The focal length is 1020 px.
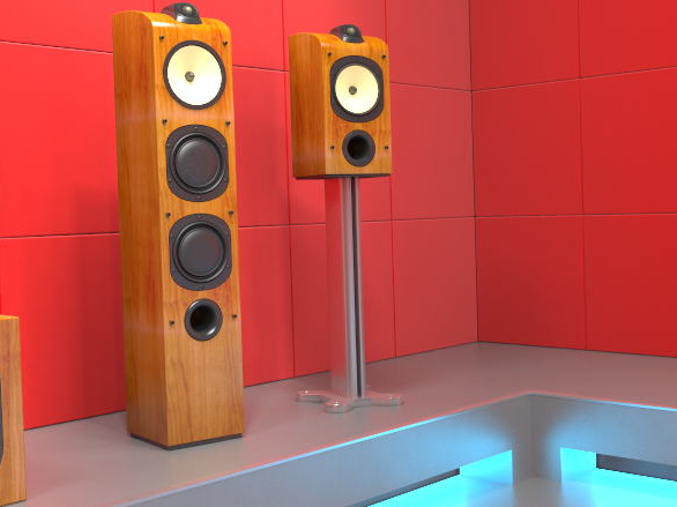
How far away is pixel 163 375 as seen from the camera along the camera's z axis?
2.41 metres

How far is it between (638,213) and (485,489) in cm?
124

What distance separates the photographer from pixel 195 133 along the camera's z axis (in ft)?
7.95

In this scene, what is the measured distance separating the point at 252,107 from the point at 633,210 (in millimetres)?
1389

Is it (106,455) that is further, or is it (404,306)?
(404,306)

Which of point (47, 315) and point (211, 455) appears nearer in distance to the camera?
point (211, 455)

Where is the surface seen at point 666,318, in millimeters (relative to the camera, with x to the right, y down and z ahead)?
(1137, 225, 3502)

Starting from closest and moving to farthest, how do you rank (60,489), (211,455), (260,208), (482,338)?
1. (60,489)
2. (211,455)
3. (260,208)
4. (482,338)

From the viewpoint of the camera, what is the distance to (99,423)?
2.77 meters

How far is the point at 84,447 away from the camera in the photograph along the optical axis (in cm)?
249

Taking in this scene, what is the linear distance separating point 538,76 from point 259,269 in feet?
4.43

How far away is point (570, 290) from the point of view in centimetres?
377

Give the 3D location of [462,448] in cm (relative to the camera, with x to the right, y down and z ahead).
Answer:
(33, 52, 274)

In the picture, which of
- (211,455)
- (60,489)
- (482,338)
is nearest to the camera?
(60,489)

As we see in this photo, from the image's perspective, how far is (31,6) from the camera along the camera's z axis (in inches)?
107

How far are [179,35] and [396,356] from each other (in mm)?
1705

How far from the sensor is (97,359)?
286cm

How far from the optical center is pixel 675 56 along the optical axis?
3.42 metres

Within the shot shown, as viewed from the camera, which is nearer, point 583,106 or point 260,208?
point 260,208

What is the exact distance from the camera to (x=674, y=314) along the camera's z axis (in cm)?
348

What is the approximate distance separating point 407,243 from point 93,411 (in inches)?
54.6

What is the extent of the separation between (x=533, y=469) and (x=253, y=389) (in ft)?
2.89

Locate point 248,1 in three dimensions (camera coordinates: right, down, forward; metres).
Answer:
(-0.28, -0.79, 3.22)
